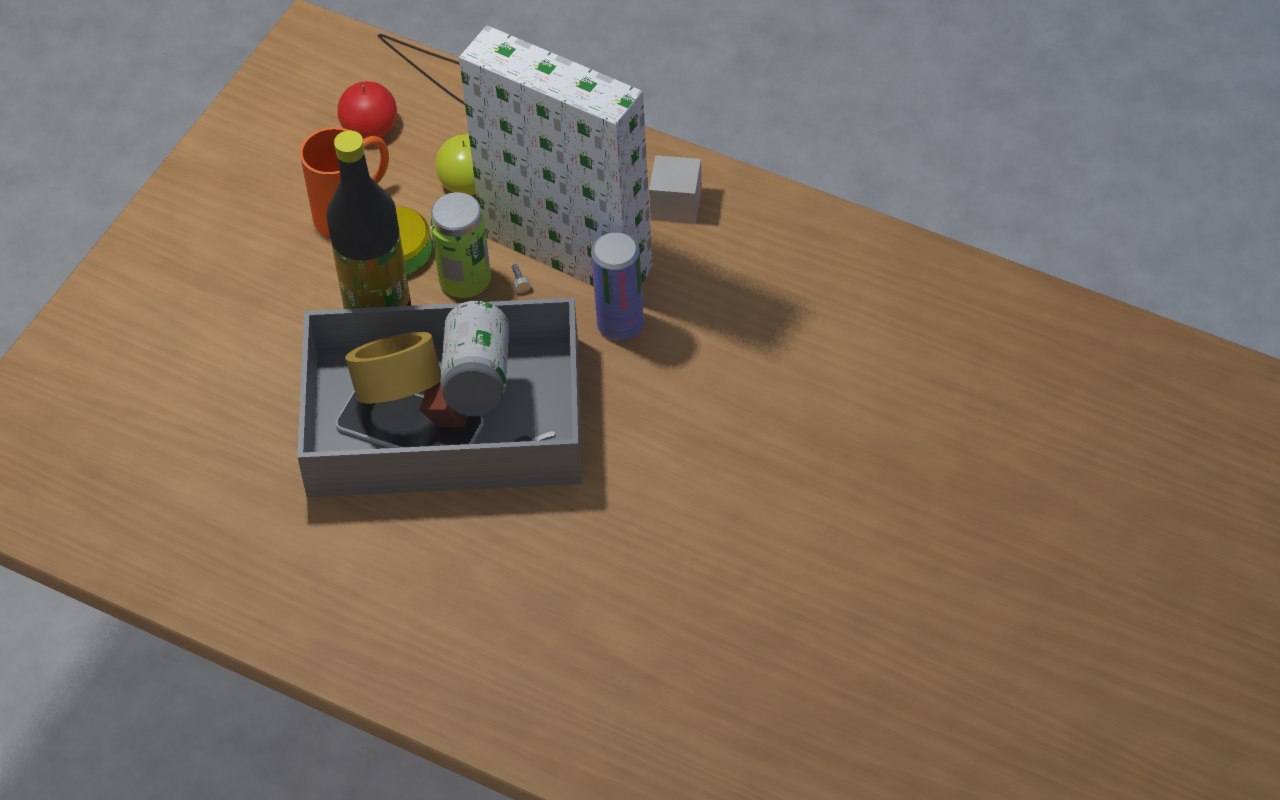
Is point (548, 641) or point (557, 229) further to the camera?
point (557, 229)

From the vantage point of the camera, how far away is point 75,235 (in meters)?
4.537

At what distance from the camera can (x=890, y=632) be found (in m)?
3.004

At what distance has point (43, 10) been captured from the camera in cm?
483.9

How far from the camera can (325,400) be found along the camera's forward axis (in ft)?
10.535

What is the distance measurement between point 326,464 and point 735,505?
441 millimetres

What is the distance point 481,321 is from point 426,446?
15.2 cm

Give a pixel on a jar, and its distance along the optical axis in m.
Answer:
[460, 245], 3.214 m

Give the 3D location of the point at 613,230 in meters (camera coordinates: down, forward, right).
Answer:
(-0.188, 3.193, -0.029)

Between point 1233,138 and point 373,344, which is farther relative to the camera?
point 1233,138

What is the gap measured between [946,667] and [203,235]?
3.368 feet

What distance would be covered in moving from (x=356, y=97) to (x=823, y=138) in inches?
53.28

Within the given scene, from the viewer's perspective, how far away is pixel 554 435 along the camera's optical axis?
10.396ft

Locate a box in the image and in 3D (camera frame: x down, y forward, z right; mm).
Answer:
(554,153), at (-269, 3146, -93)

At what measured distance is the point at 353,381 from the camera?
3143 mm

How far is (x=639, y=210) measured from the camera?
3201mm

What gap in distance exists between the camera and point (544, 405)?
3.195m

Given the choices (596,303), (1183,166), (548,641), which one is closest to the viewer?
(548,641)

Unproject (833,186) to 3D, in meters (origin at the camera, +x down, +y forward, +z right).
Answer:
(-0.336, 4.539, 0.305)
